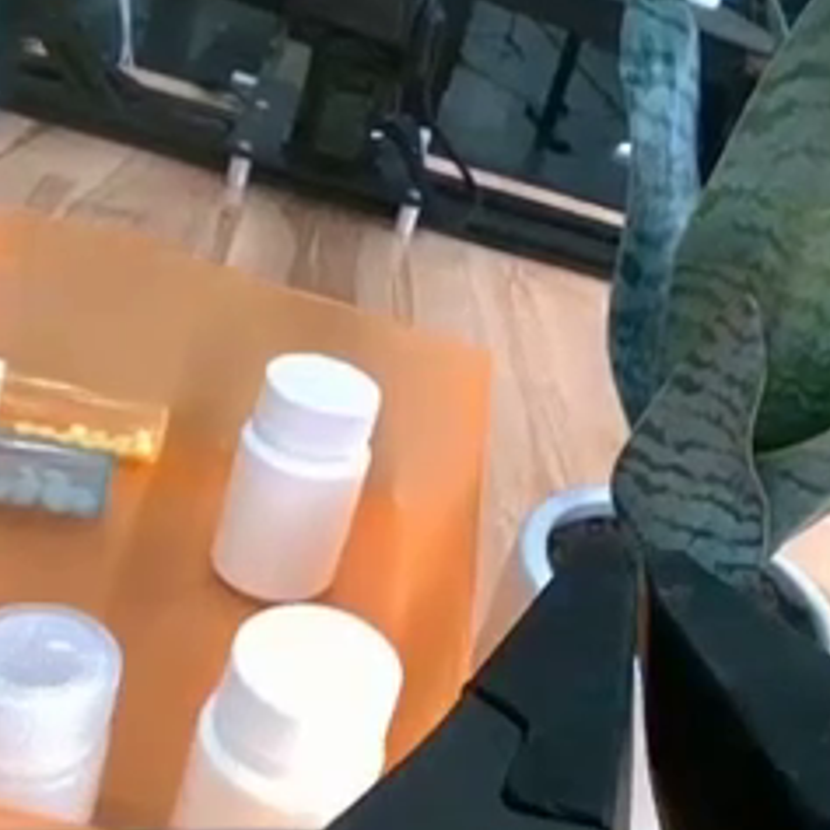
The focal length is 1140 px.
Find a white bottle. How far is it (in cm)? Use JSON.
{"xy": [302, 443], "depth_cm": 33.9}
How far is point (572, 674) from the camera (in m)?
0.075
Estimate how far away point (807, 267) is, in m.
0.233
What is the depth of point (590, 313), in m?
0.710
